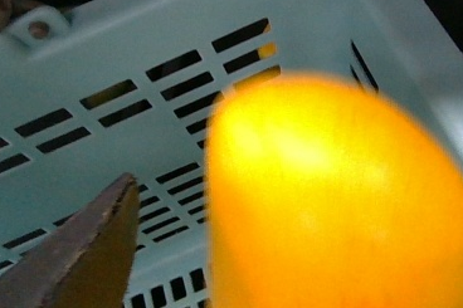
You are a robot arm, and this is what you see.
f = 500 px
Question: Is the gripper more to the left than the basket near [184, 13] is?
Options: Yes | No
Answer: No

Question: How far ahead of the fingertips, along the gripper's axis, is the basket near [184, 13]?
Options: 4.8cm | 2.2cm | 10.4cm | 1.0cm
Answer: 10.4cm

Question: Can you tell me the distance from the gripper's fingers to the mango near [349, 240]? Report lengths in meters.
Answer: 0.015m

